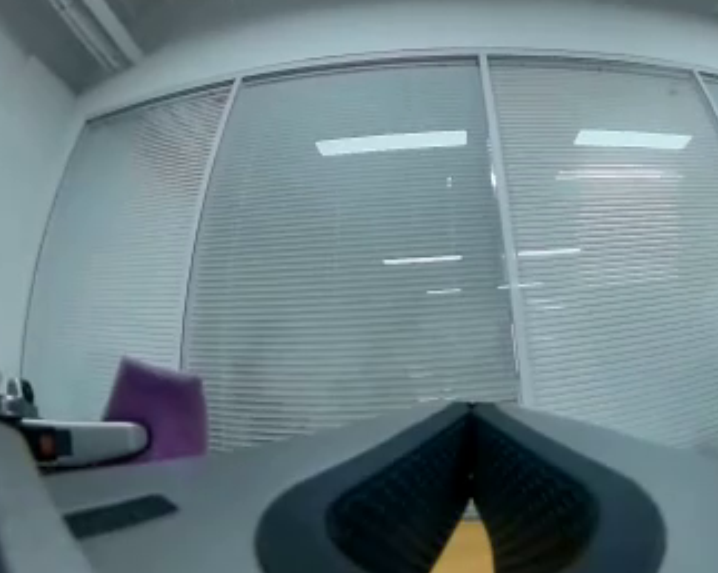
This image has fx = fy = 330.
depth at pixel (x=679, y=87) ... 87.4 cm
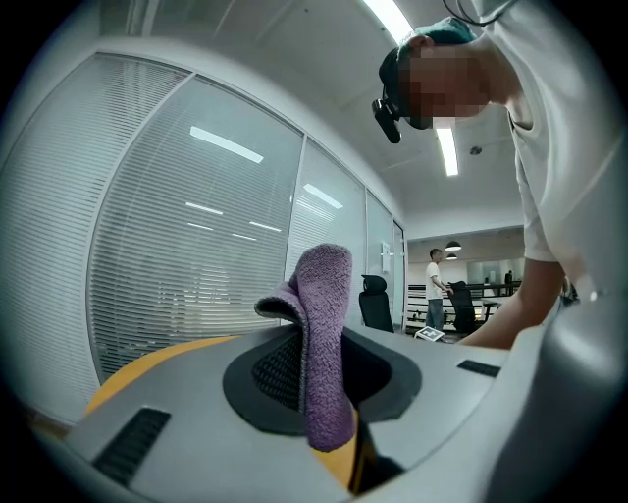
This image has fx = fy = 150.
depth at pixel (x=224, y=144) ... 72.5 cm
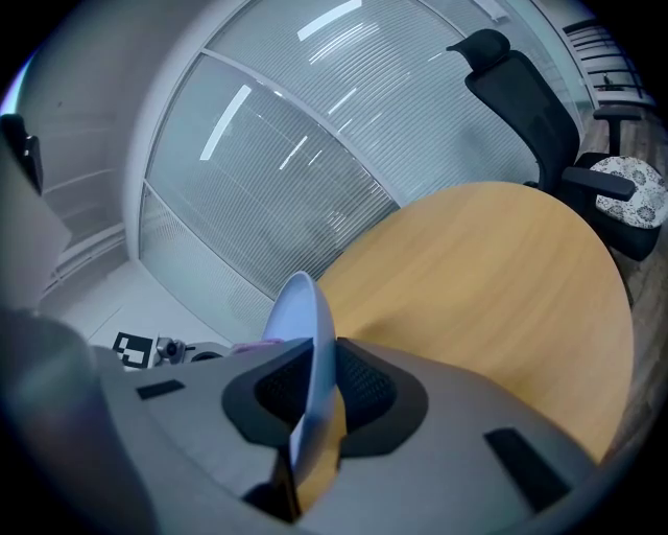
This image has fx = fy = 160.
depth at pixel (x=227, y=288) ... 116.8 cm
